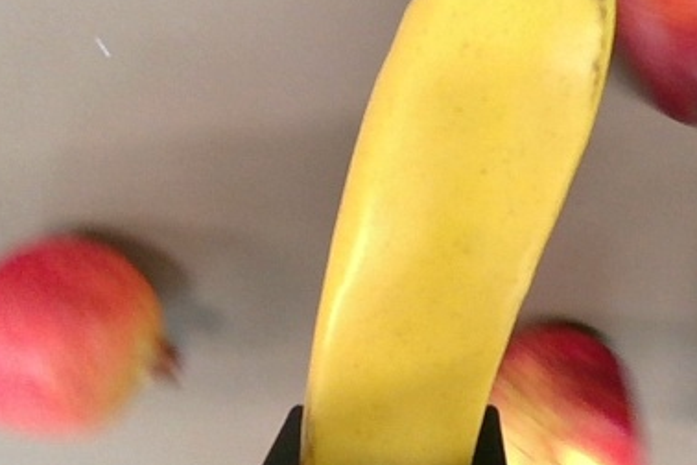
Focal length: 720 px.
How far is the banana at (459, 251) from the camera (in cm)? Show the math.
Real size ≈ 3.3 cm
Edge pixels: (338, 214), (532, 273)
Size in pixels = sqrt((532 - 338)^2 + (273 - 214)^2) = 203 px
Depth = focal length * real size / size in pixels = 720 * 3.3 / 203 = 11.7 cm
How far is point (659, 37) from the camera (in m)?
0.211
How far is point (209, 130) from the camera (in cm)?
28.7
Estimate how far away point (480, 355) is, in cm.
11.9
